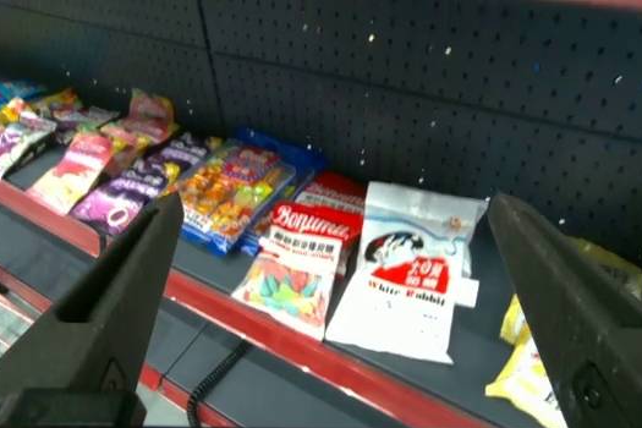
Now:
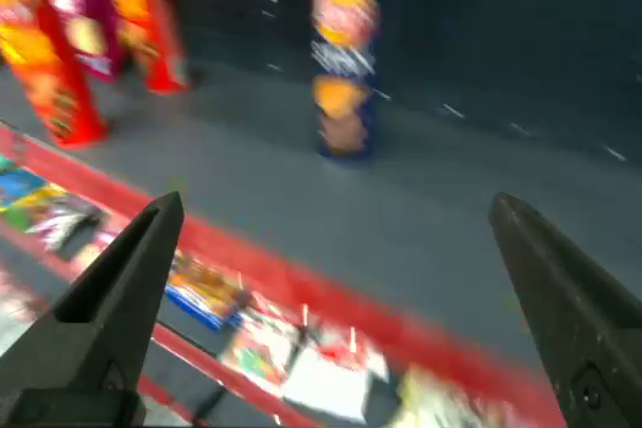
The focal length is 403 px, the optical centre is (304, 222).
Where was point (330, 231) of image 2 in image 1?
out of view
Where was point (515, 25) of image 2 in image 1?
out of view
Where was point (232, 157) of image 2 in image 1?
out of view
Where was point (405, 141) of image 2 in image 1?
out of view
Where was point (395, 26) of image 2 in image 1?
out of view
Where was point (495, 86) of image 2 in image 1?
out of view
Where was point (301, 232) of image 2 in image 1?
out of view
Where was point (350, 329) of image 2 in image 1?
out of view
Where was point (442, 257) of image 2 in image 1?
out of view
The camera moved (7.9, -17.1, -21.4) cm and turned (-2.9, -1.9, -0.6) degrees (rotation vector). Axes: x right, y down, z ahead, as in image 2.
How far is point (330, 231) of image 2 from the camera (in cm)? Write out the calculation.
Match in image 1: out of view, so can't triangulate
Depth ≈ 36.8 cm
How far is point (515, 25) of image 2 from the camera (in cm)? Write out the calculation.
Match in image 1: out of view, so can't triangulate
Depth ≈ 42.4 cm
